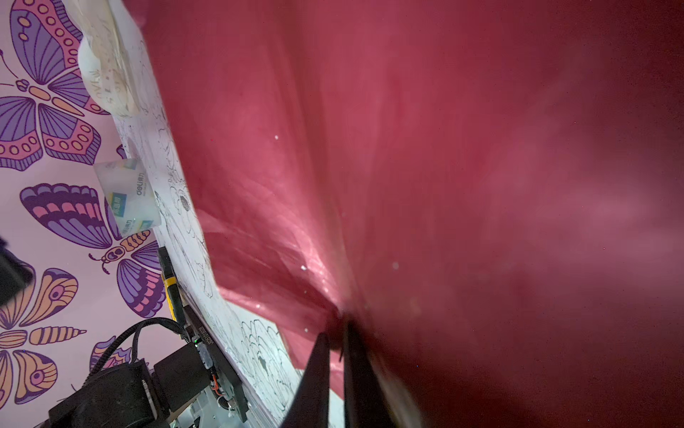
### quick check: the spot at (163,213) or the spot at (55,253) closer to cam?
The spot at (163,213).

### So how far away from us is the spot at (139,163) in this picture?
0.351m.

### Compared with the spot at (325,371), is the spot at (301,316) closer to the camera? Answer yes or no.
No.

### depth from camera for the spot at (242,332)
0.218m.

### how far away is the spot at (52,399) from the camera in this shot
0.469m.

